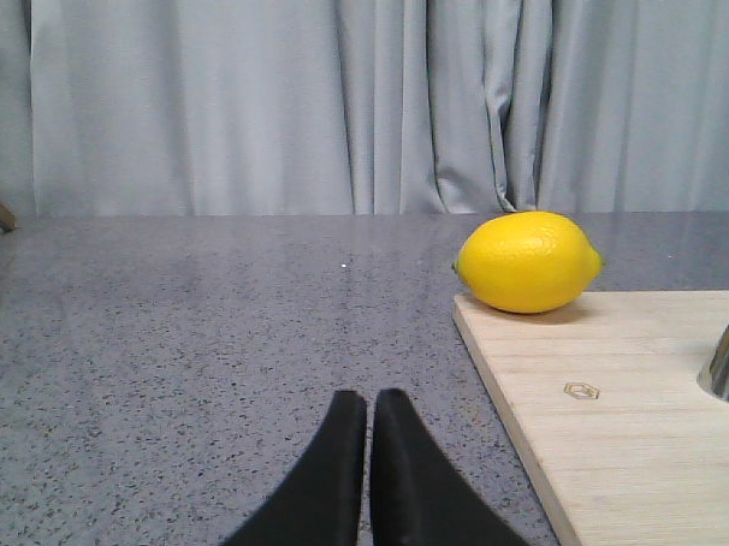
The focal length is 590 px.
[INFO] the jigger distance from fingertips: 10 inches
